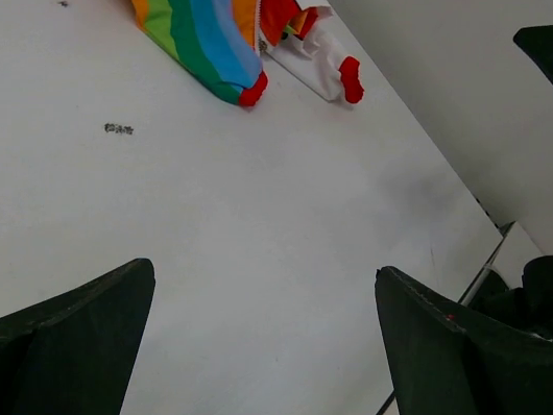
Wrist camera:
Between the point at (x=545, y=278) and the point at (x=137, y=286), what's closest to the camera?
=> The point at (x=137, y=286).
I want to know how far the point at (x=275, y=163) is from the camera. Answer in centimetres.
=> 50.9 centimetres.
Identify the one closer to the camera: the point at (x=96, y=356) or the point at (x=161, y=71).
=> The point at (x=96, y=356).
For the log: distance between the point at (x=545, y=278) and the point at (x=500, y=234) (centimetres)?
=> 27.4 centimetres.
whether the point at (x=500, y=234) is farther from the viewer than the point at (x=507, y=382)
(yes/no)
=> Yes.
